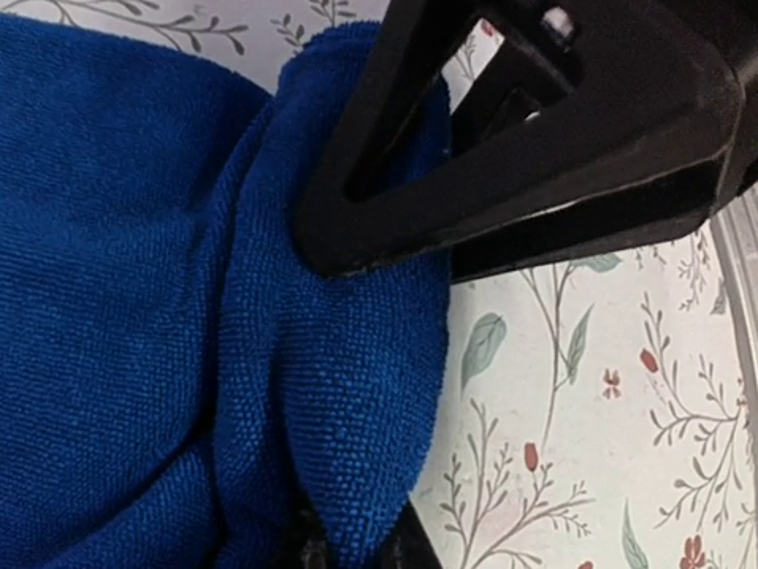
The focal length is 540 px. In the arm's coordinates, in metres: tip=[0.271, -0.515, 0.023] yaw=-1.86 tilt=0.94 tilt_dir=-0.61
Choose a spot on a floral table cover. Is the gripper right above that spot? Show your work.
Floral table cover: pixel (584, 498)
Spot straight below the gripper: (317, 512)
Offset right in the image ≈ 0.084 m
Offset up in the image ≈ -0.003 m
Image right, in the arm's axes = (cos(yaw), sin(yaw)) = (cos(-1.86), sin(-1.86)) = (-0.285, -0.958)
Image up, in the arm's axes = (-sin(yaw), cos(yaw)) = (0.958, -0.285)
Move = offset right * image right + offset up * image up = 0.084 * (-0.285, -0.958) + (-0.003) * (0.958, -0.285) = (-0.027, -0.080) m
Goal = tip + move = (0.271, -0.515) + (-0.027, -0.080) = (0.244, -0.595) m
Length of the move = sqrt((-0.027)^2 + (-0.080)^2) = 0.084 m
Lined up (within 0.02 m)? 0.084 >= 0.02, so no
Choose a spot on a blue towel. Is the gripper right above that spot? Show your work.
Blue towel: pixel (108, 379)
Spot straight below the gripper: (317, 512)
Offset right in the image ≈ -0.048 m
Offset up in the image ≈ 0.024 m
Image right, in the arm's axes = (cos(yaw), sin(yaw)) = (cos(-1.86), sin(-1.86)) = (-0.285, -0.958)
Image up, in the arm's axes = (-sin(yaw), cos(yaw)) = (0.958, -0.285)
Move = offset right * image right + offset up * image up = -0.048 * (-0.285, -0.958) + 0.024 * (0.958, -0.285) = (0.037, 0.039) m
Goal = tip + move = (0.271, -0.515) + (0.037, 0.039) = (0.308, -0.476) m
Length of the move = sqrt(0.037^2 + 0.039^2) = 0.054 m
Lined up (within 0.02 m)? 0.054 >= 0.02, so no
